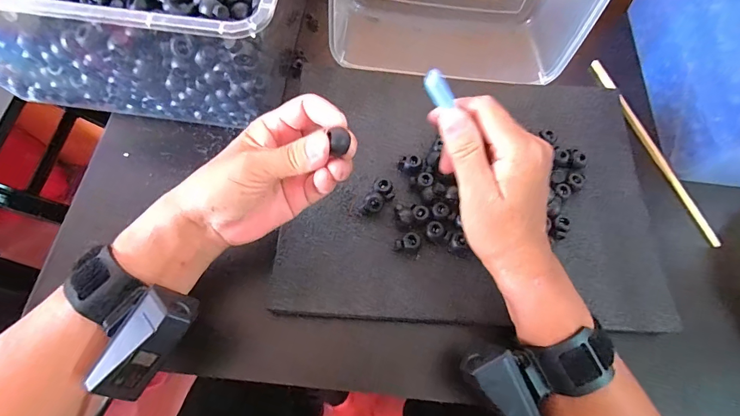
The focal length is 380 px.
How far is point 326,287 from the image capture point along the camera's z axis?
307mm

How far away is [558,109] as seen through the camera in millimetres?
391

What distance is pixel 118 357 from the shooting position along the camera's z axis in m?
0.222

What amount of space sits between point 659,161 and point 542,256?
0.764 ft

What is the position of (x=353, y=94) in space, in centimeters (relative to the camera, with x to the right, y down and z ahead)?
(-1.7, -11.5, 38.8)

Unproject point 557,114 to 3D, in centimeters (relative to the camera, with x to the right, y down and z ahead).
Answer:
(19.0, -9.5, 38.9)

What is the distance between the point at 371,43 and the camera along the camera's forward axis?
1.522 feet

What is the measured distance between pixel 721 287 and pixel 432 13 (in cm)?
39.9

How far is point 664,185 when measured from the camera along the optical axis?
1.242 ft

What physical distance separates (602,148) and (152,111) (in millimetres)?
435

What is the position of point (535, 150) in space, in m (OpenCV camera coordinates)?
(0.103, -0.036, 0.239)

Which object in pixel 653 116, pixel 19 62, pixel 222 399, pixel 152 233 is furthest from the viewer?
pixel 222 399

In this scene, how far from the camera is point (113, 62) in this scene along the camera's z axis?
0.294 metres

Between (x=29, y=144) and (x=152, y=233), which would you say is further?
(x=29, y=144)

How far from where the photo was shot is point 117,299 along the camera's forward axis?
244 mm

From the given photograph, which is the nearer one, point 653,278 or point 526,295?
point 526,295

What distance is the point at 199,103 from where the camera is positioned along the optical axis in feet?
1.111

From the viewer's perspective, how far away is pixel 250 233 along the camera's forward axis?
0.900ft

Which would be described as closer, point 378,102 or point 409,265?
point 409,265

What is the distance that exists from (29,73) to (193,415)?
0.404 meters

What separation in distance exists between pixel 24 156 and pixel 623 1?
814 mm

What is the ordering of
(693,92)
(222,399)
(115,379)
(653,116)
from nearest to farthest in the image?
(115,379), (693,92), (653,116), (222,399)

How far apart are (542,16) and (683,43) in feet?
0.447
